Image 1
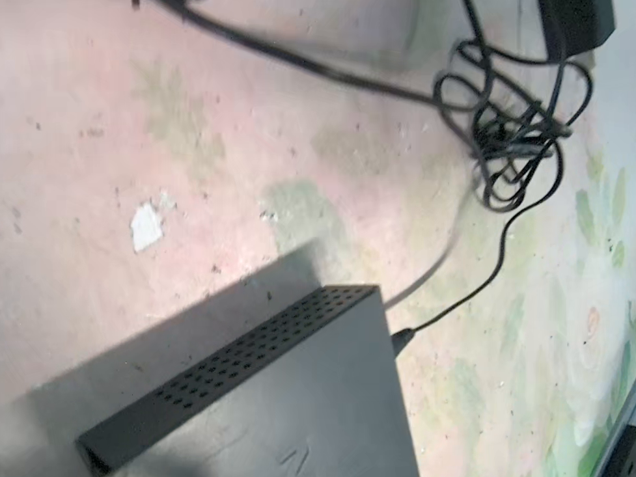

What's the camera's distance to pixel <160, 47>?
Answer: The picture puts pixel <160, 47> at a depth of 12.5 cm.
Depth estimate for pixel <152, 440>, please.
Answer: Relative to the camera, pixel <152, 440> sits at a depth of 8.8 cm.
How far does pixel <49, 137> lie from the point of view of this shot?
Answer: Measured from the camera, pixel <49, 137> is 10.0 cm away.
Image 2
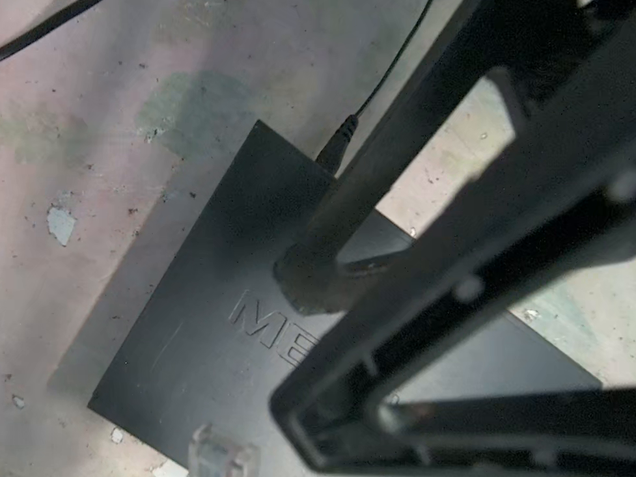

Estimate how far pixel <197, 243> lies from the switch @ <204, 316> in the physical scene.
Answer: Between the switch @ <204, 316> and pixel <197, 243>, the distance is 2.2 cm.
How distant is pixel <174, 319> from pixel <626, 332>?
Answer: Pixel <174, 319> lies at a distance from pixel <626, 332> of about 21.4 cm.
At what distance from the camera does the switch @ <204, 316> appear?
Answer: Measured from the camera, the switch @ <204, 316> is 13.6 cm away.
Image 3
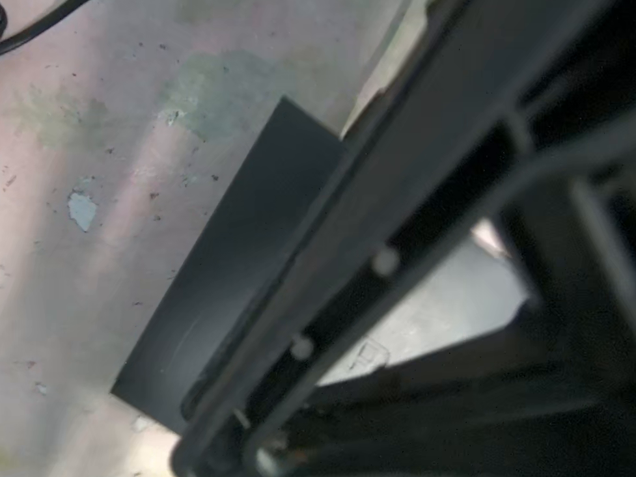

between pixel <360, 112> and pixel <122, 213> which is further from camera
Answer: Of pixel <360, 112> and pixel <122, 213>, the more remote from the camera is pixel <360, 112>.
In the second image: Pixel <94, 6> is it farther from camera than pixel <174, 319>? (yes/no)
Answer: yes
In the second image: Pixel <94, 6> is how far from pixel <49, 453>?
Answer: The estimated distance from pixel <94, 6> to pixel <49, 453> is 15.4 cm.
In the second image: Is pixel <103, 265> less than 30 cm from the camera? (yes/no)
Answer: yes
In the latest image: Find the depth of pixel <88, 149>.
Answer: The distance between the lens and pixel <88, 149> is 15.0 cm.
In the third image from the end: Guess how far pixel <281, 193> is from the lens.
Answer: The distance from the camera to pixel <281, 193> is 15.7 cm.
